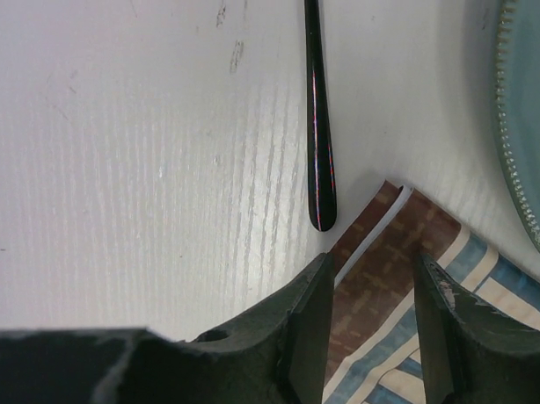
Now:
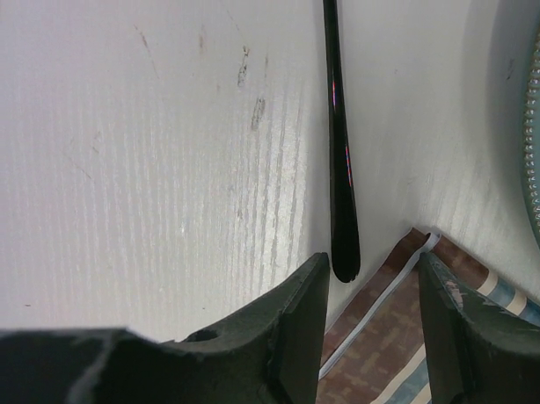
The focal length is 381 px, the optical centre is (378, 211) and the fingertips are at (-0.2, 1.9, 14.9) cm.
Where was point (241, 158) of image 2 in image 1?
[219, 102]
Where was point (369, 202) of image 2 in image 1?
[345, 150]
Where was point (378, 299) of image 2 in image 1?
[351, 257]
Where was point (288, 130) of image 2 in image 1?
[267, 75]
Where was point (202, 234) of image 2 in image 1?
[180, 179]
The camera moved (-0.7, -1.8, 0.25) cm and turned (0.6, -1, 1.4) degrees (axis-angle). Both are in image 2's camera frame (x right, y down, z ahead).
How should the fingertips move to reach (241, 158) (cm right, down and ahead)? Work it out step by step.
In image 1: (219, 102)
Lens distortion: small
Without the rotation = (219, 102) rotated by (-0.6, 1, -1.4) degrees = (225, 111)
Disparity in y = 111 - 158 = -47 px
Pixels from centre = 111 - 211 = -100 px
Depth = (focal length * move down - pixels from centre * move ahead) / disparity = (381 * (-1.8) - (-100) * 0.25) / (-47) = (-685.8 - (-25)) / (-47) = -660.8 / (-47) = 14.1 cm
Right of the camera = (x - centre x) * depth / focal length = (241 - 378) * 14.1 / 381 = -5.1 cm
Down from the camera = (y - centre y) * depth / focal length = (158 - 211) * 14.1 / 381 = -2.0 cm
From the fingertips = (right, down, depth) - fingertips = (-5.1, -2.0, 14.1) - (-0.2, 1.9, 14.9) = (-4.9, -3.9, -0.8) cm
Is that point where the fingertips would close? no
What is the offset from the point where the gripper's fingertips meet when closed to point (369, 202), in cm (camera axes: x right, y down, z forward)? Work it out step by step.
In image 1: (345, 150)
Lens distortion: small
Without the rotation = (345, 150) rotated by (-0.6, 1, -1.4) degrees = (350, 155)
Disparity in y = 155 - 202 = -47 px
Pixels from centre = 155 - 211 = -56 px
Depth = (focal length * move down - pixels from centre * move ahead) / disparity = (381 * (-1.8) - (-56) * 0.25) / (-47) = (-685.8 - (-14)) / (-47) = -671.8 / (-47) = 14.3 cm
Right of the camera = (x - centre x) * depth / focal length = (369 - 378) * 14.3 / 381 = -0.3 cm
Down from the camera = (y - centre y) * depth / focal length = (202 - 211) * 14.3 / 381 = -0.3 cm
From the fingertips = (right, down, depth) - fingertips = (-0.3, -0.3, 14.3) - (-0.2, 1.9, 14.9) = (-0.1, -2.2, -0.6) cm
Is that point where the fingertips would close? no
